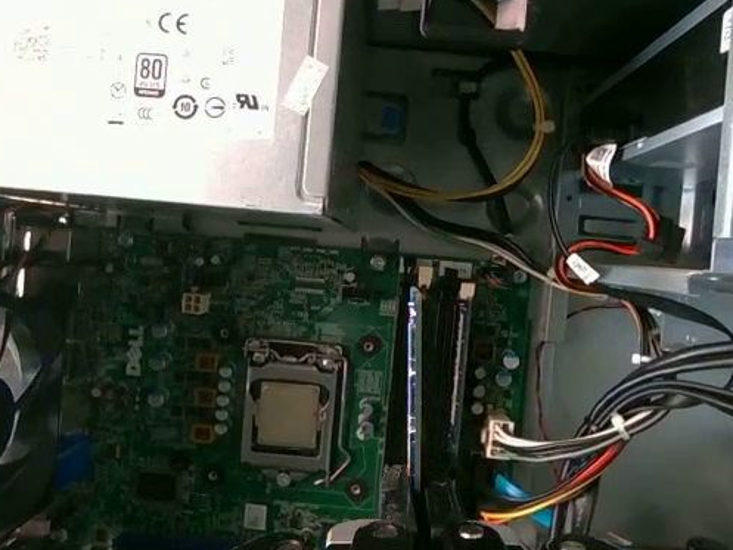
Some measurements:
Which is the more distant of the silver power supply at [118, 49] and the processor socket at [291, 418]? The processor socket.
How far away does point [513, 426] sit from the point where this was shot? 30.1 centimeters.
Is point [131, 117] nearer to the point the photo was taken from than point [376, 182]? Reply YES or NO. YES.
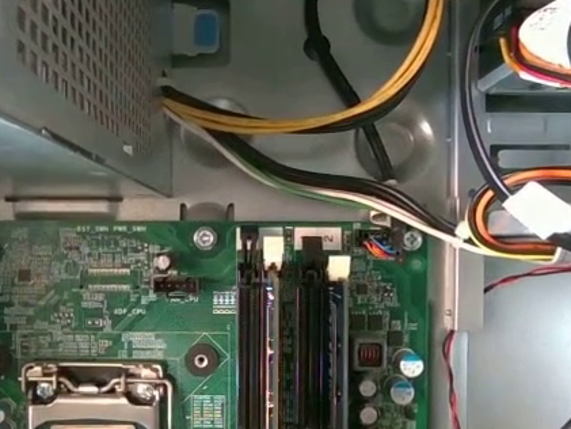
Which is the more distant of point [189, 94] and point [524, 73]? Point [189, 94].
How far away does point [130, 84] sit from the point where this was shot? 13.3 centimeters.
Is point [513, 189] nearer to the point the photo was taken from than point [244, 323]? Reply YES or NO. YES.
